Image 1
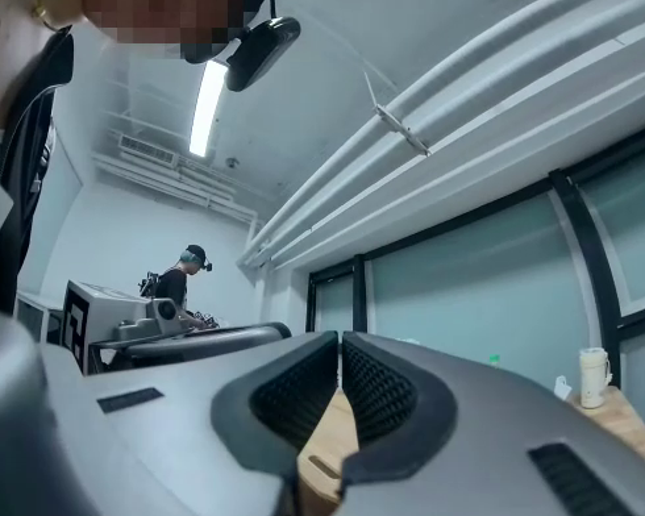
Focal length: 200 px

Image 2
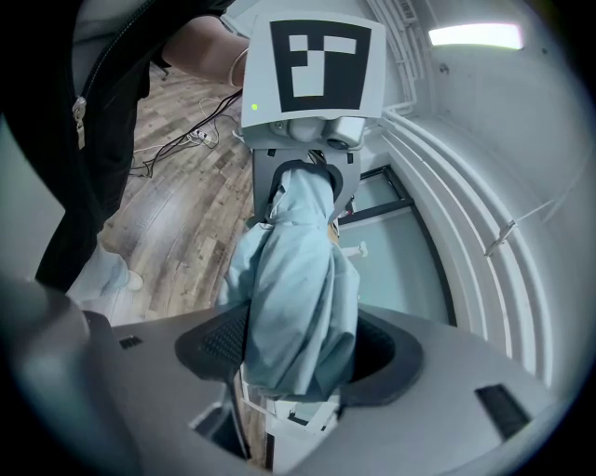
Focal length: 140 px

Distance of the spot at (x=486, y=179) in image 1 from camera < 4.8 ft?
yes
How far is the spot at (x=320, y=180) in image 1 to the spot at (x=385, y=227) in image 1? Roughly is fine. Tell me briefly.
Somewhere around 2 ft.
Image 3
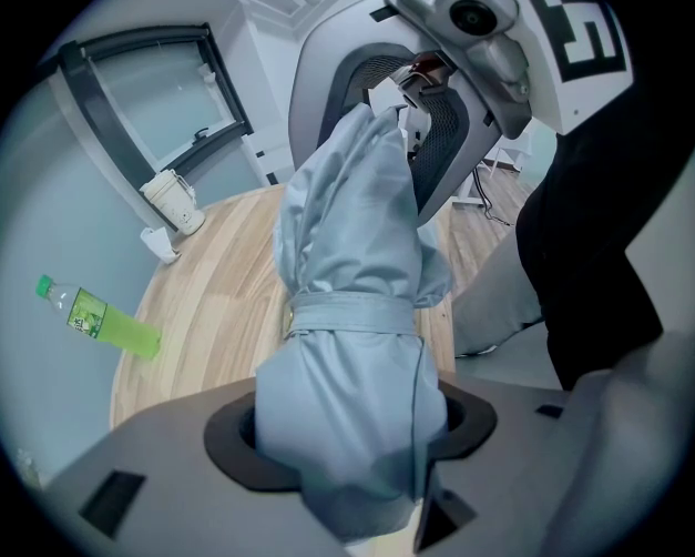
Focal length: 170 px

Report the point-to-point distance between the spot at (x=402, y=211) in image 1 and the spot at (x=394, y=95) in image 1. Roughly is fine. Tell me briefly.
Straight line: 4 ft.
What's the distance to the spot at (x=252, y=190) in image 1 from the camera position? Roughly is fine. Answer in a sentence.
I'd estimate 10 ft.
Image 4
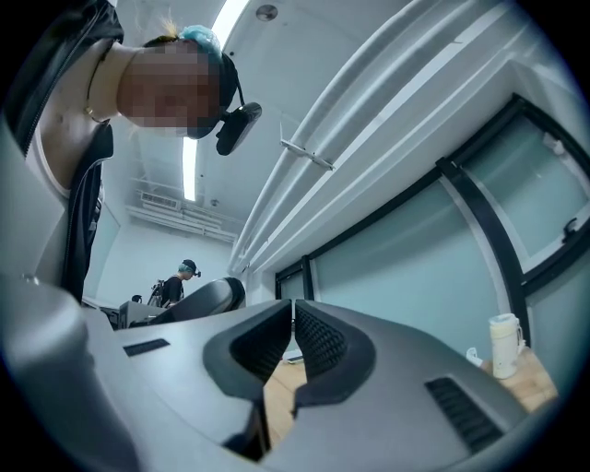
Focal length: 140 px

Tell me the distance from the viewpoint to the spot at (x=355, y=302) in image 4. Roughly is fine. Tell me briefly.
About 4 ft from the camera.
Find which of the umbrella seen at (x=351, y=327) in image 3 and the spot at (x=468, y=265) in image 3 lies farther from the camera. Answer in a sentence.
The spot at (x=468, y=265) in image 3, it's more distant.
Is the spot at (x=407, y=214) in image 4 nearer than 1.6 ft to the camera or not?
no
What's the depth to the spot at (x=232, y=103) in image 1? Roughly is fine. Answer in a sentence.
The spot at (x=232, y=103) in image 1 sits about 6 ft away.
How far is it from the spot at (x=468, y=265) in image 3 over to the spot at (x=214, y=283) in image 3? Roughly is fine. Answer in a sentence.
That's roughly 4 ft.
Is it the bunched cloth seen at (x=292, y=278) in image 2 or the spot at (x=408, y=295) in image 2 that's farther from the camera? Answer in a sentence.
I'd go with the spot at (x=408, y=295) in image 2.
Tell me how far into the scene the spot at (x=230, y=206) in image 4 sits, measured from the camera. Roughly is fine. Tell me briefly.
Close to 9 ft.
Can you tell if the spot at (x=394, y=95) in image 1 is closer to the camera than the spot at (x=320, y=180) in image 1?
no
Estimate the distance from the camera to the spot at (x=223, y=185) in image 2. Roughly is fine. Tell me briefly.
Looks like 4 ft.
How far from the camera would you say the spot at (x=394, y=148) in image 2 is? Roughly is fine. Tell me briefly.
Somewhere near 6 ft.
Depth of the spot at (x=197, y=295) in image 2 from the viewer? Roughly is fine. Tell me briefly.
Roughly 3 ft.
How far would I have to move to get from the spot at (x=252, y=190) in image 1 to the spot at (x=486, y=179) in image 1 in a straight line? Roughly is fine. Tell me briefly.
Somewhere around 10 ft.
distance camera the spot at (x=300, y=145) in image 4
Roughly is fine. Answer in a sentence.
I'd estimate 3 ft.
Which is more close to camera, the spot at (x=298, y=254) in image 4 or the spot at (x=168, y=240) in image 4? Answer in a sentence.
The spot at (x=298, y=254) in image 4 sits closer.
